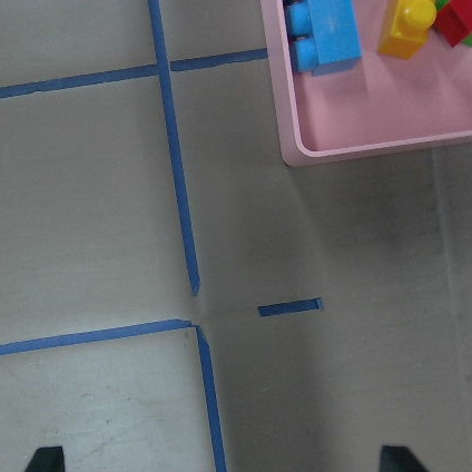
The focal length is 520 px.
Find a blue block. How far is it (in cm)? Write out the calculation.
Location: (327, 49)
Edge pixels: (294, 40), (358, 30)
Size in the image = √((358 − 294)² + (40 − 30)²) = 65 px
True size ≈ 5.5 cm
Distance from the camera = focal length × true size / size in the image = 520 × 5.5 / 65 = 44.0 cm
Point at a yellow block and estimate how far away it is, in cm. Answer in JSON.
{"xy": [409, 17], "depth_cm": 42.2}
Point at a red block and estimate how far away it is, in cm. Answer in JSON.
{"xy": [453, 21], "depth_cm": 43.2}
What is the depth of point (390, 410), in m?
0.49
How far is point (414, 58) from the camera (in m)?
0.48
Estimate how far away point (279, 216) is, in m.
0.48
